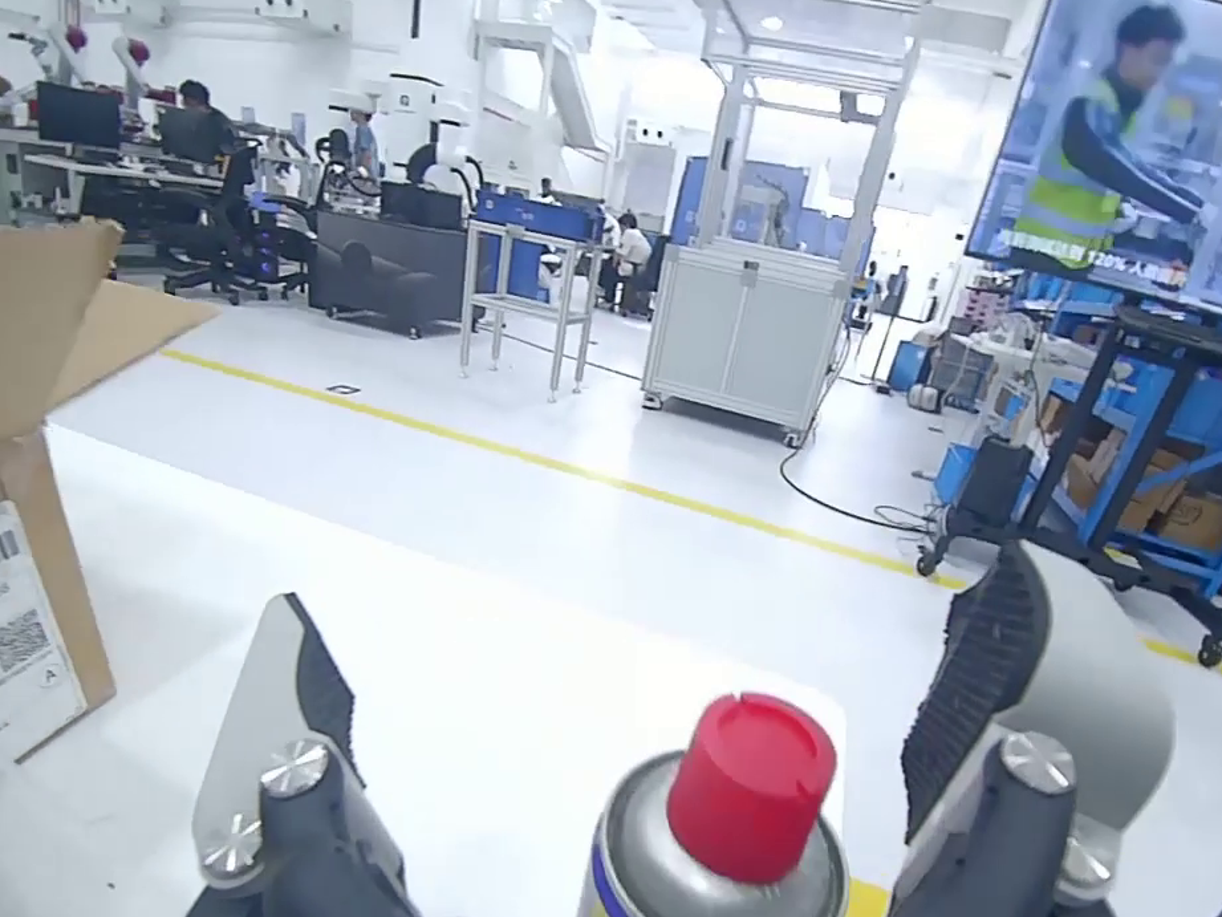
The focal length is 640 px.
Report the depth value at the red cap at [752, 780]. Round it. It's about 14 centimetres away.
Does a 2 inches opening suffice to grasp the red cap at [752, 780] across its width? Yes
